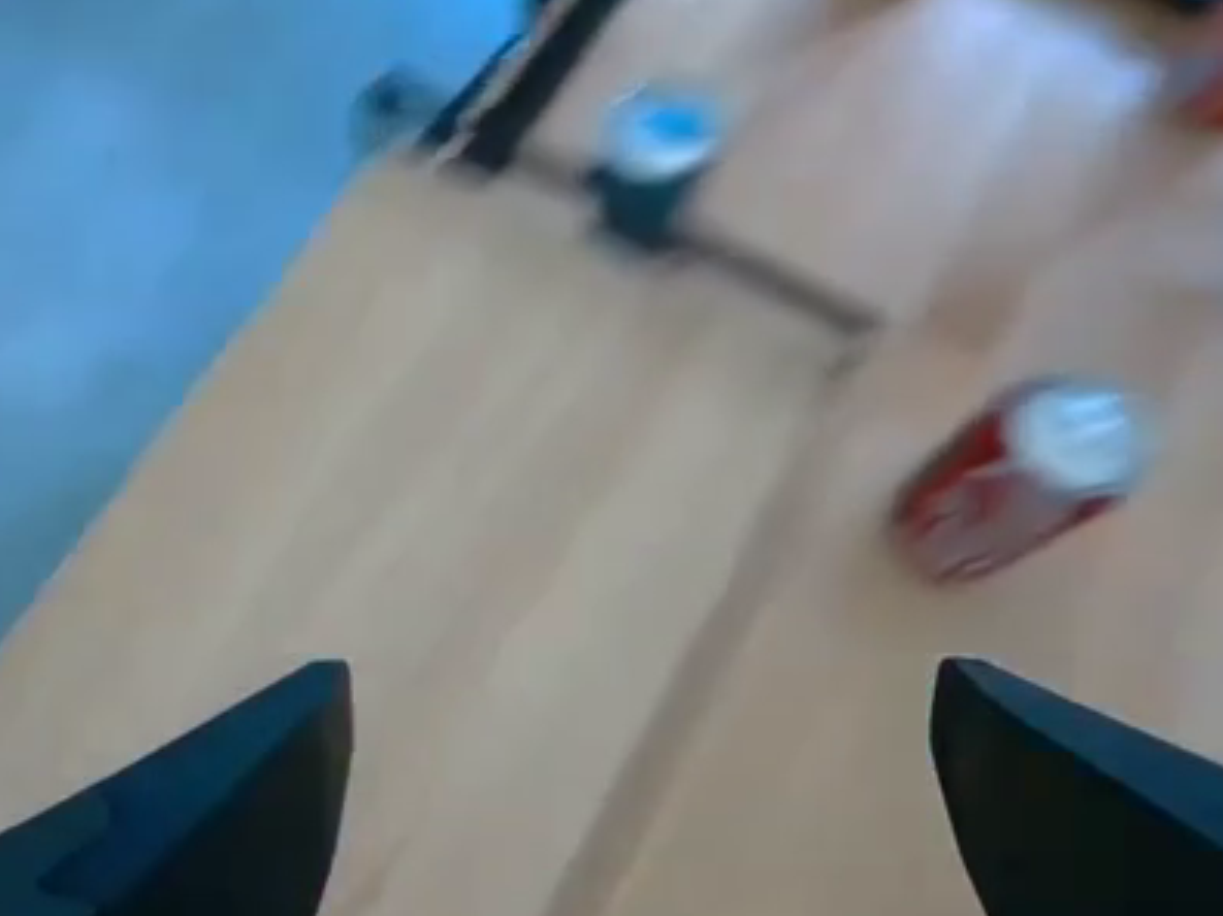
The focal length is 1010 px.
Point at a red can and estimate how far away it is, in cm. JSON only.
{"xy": [1041, 465], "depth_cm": 38.9}
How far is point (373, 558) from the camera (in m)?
0.341
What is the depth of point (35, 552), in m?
1.332
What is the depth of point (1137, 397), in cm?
54.2
